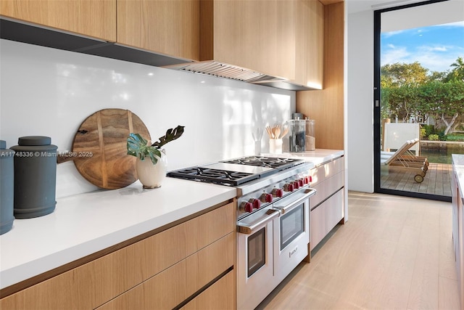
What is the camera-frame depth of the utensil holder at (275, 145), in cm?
302.1
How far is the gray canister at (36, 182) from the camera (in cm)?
111.7
